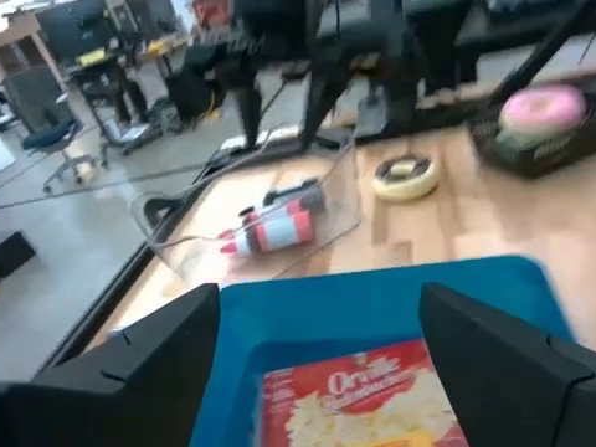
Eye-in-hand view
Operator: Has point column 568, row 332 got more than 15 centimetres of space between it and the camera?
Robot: yes
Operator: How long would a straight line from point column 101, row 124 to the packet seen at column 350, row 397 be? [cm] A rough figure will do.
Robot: 470
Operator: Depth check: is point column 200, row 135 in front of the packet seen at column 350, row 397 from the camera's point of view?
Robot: no
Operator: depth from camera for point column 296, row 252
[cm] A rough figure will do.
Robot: 49
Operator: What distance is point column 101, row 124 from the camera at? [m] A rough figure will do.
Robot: 4.28
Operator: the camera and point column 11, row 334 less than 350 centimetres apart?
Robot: yes
